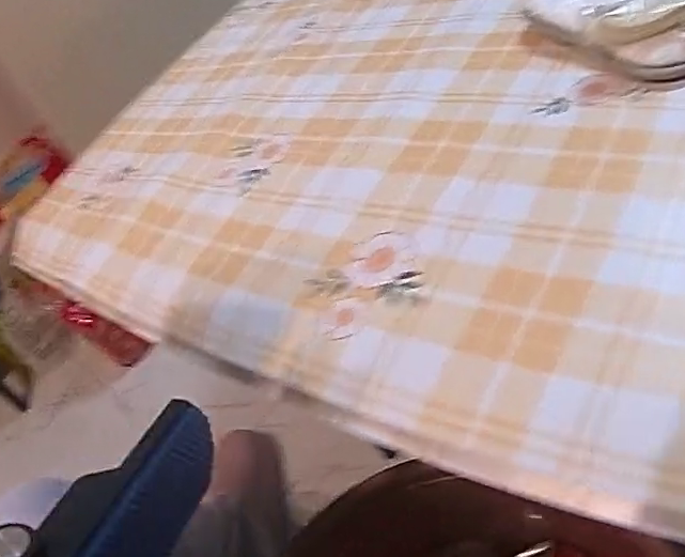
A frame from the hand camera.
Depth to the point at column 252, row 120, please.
approximately 0.534m
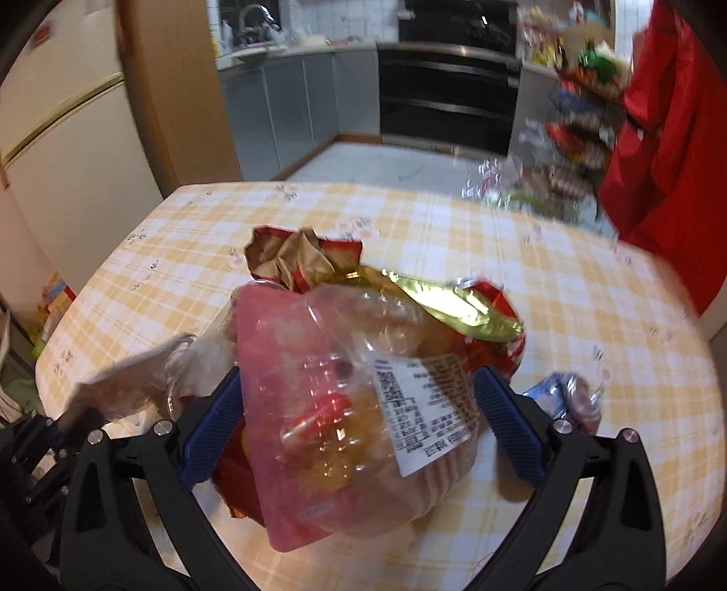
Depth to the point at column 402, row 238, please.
approximately 0.364m
